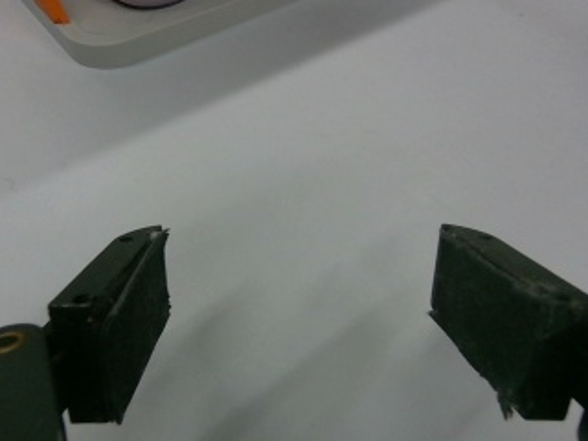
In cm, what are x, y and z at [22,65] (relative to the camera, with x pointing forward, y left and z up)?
(18.1, 12.9, 7.4)

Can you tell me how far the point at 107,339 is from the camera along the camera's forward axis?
6.2 centimetres

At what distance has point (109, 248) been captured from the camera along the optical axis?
0.08 m

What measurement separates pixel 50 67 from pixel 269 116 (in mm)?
108

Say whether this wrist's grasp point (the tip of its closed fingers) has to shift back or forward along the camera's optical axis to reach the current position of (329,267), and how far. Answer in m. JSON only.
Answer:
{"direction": "forward", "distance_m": 0.019}

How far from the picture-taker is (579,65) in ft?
0.71

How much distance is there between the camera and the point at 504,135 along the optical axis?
0.18 metres

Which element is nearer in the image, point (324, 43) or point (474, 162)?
point (474, 162)

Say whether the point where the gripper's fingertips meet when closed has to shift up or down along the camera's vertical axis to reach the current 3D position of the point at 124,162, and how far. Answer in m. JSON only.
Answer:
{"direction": "up", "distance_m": 0.030}

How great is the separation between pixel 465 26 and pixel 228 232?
188 millimetres

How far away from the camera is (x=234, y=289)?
12.5 cm

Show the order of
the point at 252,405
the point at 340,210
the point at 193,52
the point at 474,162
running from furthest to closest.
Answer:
the point at 193,52 > the point at 474,162 > the point at 340,210 > the point at 252,405

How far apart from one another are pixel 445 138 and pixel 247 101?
0.09 m

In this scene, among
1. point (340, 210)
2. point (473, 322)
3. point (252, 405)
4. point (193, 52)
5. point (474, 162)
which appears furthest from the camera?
point (193, 52)

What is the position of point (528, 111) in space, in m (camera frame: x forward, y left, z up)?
(0.190, -0.108, 0.050)

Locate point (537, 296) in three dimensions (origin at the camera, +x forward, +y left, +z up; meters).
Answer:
(0.067, -0.039, -0.012)

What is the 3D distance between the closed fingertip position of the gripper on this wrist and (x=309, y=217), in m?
0.03

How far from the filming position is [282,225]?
14.1 centimetres

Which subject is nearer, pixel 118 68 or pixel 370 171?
pixel 370 171

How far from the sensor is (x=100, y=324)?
0.06 m

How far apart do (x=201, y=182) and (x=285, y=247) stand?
4.2 cm

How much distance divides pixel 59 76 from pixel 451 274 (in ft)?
0.61

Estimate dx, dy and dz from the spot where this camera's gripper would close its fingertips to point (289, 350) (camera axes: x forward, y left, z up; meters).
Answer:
(0.002, 0.004, -0.030)

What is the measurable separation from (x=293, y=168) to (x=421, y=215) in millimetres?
51

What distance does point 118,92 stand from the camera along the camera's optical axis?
174 millimetres

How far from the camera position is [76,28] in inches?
7.14

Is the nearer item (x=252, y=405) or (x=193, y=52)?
(x=252, y=405)
